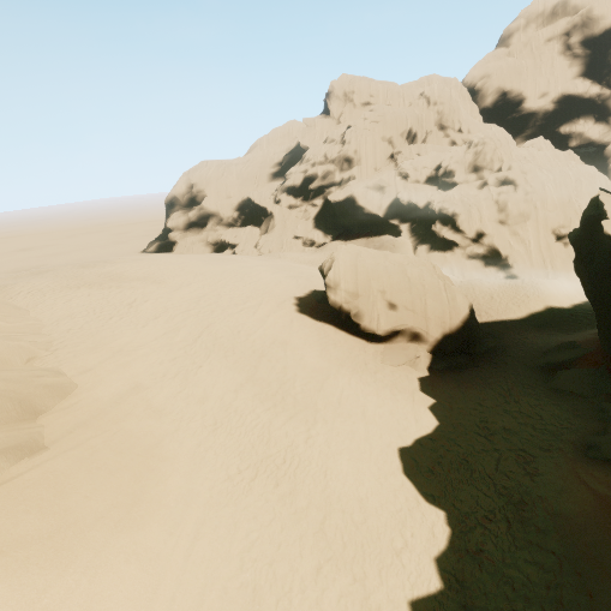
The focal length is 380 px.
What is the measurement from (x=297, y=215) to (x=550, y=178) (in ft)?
118

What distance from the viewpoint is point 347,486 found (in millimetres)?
11681

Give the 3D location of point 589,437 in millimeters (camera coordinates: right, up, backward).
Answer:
(10120, -4693, -12772)

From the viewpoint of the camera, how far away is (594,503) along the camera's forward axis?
1015 centimetres

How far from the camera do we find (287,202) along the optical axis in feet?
207

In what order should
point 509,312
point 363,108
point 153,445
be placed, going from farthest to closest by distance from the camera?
point 363,108
point 509,312
point 153,445

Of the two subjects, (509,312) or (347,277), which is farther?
(509,312)

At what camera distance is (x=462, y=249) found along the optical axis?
38.4 meters

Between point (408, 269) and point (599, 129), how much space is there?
72.1m

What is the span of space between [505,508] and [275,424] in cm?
798

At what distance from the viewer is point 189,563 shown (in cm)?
905

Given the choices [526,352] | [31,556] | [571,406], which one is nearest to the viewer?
[31,556]

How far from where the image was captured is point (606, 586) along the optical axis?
823 cm

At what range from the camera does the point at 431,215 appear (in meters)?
44.1

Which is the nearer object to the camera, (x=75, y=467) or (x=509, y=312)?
(x=75, y=467)

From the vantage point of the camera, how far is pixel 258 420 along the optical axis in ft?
45.9

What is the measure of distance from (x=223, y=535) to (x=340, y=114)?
72.6 m

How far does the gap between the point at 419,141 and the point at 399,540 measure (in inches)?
2543

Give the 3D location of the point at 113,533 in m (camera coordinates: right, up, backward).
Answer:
(-4.52, -5.42, -9.08)

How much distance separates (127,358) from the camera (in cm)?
1666

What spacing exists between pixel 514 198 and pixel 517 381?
1001 inches

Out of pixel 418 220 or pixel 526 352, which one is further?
pixel 418 220

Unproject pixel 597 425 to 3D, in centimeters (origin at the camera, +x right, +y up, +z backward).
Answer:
(1148, -472, -1414)
